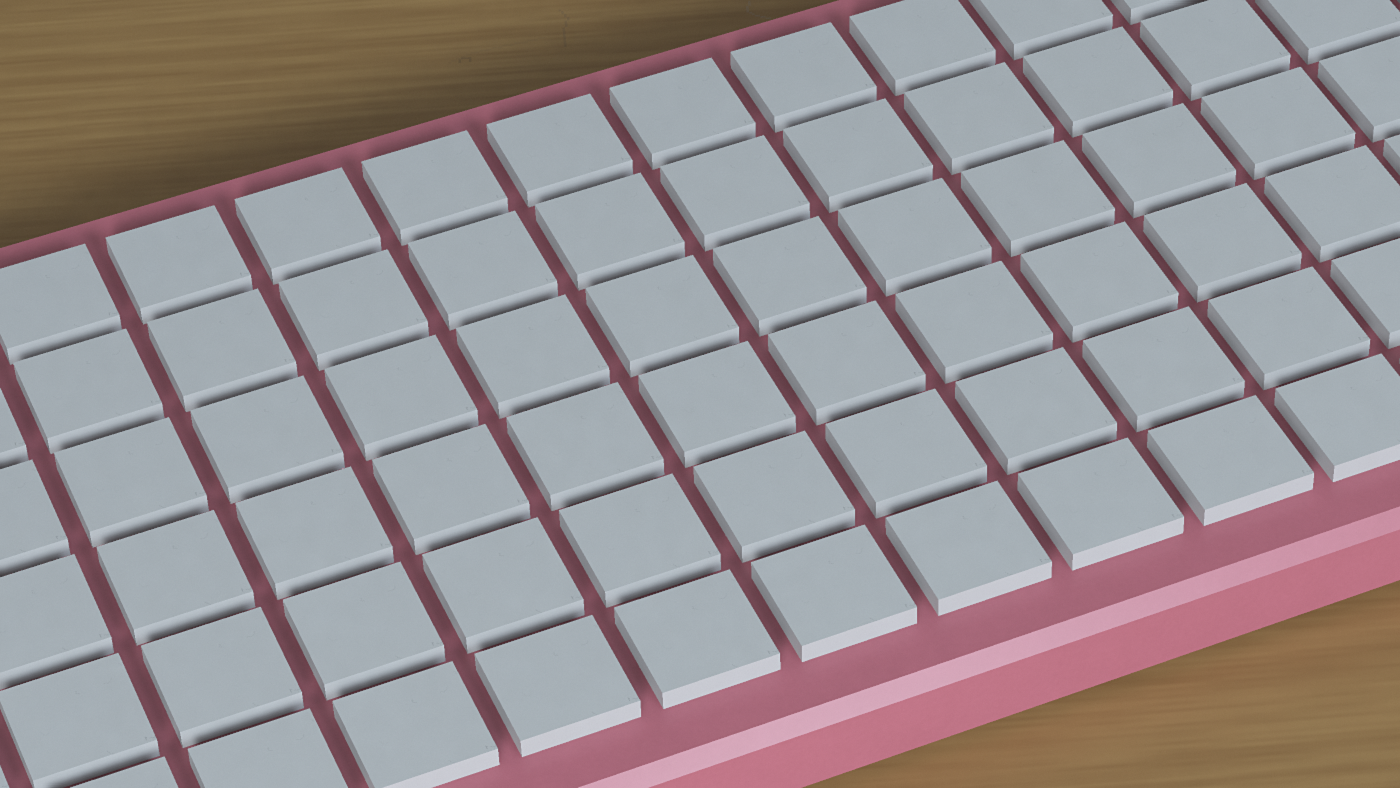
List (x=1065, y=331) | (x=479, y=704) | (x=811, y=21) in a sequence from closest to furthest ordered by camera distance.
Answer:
1. (x=479, y=704)
2. (x=1065, y=331)
3. (x=811, y=21)

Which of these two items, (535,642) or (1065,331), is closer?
(535,642)

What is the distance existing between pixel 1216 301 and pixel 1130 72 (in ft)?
0.16

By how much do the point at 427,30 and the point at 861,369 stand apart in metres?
0.12

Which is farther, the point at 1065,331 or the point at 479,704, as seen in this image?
the point at 1065,331

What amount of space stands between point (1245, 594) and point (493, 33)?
165 mm

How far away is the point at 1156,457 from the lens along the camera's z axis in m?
0.56

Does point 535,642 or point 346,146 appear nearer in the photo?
point 535,642

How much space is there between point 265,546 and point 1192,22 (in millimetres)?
164

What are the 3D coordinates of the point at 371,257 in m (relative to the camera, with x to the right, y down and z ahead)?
(-0.045, -0.019, 0.594)

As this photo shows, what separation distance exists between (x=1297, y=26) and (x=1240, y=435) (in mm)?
85

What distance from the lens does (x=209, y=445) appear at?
1.864 feet

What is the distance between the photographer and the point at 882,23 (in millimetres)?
627

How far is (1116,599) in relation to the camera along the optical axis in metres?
0.55

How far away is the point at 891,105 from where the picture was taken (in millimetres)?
618

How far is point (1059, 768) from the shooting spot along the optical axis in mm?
545

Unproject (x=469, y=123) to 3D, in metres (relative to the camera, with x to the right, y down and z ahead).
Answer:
(-0.033, -0.039, 0.618)

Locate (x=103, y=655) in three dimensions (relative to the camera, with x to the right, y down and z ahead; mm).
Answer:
(-76, 33, 545)

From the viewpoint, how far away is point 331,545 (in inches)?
21.82

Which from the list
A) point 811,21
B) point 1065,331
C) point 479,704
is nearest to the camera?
point 479,704

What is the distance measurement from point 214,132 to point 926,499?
0.14m

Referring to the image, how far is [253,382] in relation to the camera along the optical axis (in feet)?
1.90

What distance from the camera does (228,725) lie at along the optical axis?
21.05 inches
